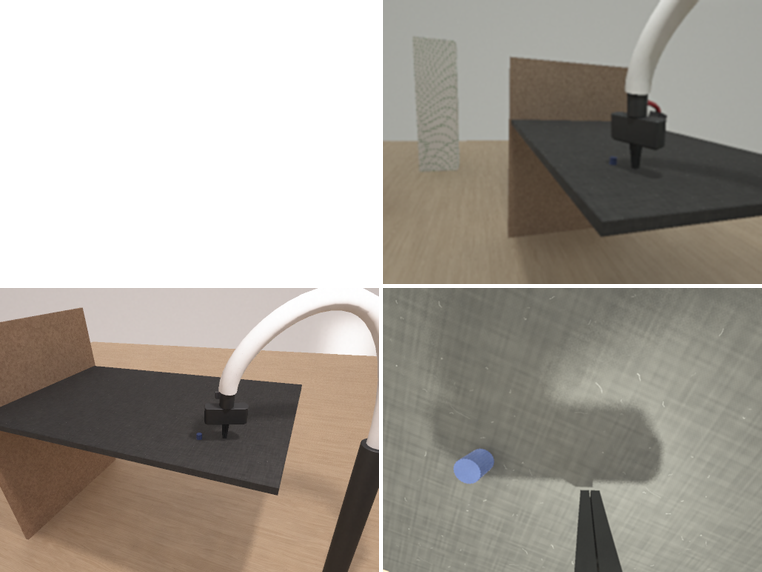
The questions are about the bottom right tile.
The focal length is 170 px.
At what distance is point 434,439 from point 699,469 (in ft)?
0.710

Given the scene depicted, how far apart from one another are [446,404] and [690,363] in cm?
18.1

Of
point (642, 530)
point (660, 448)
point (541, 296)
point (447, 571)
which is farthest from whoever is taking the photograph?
point (447, 571)

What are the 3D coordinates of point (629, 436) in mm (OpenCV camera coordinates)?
(44, 5, 131)

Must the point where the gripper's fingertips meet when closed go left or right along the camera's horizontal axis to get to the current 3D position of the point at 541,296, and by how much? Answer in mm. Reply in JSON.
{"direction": "left", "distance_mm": 34}

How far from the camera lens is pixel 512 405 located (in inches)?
5.10

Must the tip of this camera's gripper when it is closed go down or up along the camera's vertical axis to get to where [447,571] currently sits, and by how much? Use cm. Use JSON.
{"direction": "down", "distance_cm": 9.8}

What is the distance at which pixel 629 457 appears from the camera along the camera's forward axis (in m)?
0.135

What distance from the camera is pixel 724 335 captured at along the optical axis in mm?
110

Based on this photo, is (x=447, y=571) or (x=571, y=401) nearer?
(x=571, y=401)

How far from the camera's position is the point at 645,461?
0.444ft

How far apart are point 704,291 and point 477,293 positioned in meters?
0.144

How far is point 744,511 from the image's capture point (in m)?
0.142

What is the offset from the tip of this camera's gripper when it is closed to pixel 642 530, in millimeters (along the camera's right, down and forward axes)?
(50, 39, 22)

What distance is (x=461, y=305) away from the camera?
0.114 meters

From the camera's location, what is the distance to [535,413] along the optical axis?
0.130 meters

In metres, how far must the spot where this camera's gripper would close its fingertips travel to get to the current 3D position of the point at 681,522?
0.090

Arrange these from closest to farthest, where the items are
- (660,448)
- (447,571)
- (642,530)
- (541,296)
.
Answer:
(541,296) → (660,448) → (642,530) → (447,571)

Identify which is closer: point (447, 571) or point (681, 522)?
point (681, 522)

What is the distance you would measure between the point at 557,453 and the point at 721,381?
5.07 inches

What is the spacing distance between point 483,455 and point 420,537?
0.125 meters

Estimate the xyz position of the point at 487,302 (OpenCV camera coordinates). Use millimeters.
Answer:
(-56, -85, 113)

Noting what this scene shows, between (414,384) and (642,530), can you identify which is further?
(642,530)

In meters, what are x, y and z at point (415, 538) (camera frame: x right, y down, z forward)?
(-0.158, 0.109, 0.170)

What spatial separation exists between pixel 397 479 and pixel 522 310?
0.180m

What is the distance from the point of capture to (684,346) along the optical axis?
11.3cm

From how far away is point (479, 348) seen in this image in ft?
0.395
